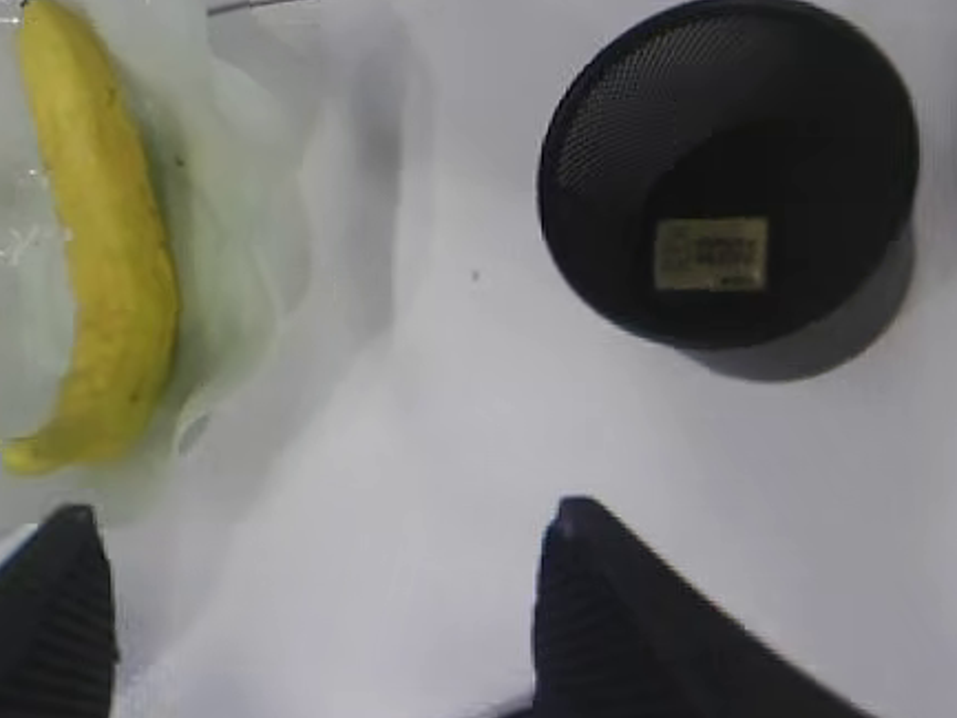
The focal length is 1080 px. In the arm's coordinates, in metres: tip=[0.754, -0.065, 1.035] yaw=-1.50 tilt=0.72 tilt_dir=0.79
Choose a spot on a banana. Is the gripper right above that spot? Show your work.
Banana: pixel (91, 149)
Going straight down, the gripper lands at: (703, 445)
Gap right in the image ≈ -0.221 m
Gap up in the image ≈ 0.115 m
Image right, in the arm's axes = (cos(yaw), sin(yaw)) = (cos(-1.50), sin(-1.50)) = (0.071, -0.997)
Image up, in the arm's axes = (-sin(yaw), cos(yaw)) = (0.997, 0.071)
Move = gap right × image right + gap up × image up = -0.221 × (0.071, -0.997) + 0.115 × (0.997, 0.071) = (0.099, 0.229) m
Target = tip + move = (0.754, -0.065) + (0.099, 0.229) = (0.853, 0.164) m
Length of the move = √(0.099² + 0.229²) = 0.249 m
Lined up (within 0.02 m)? 0.249 ≥ 0.02, so no
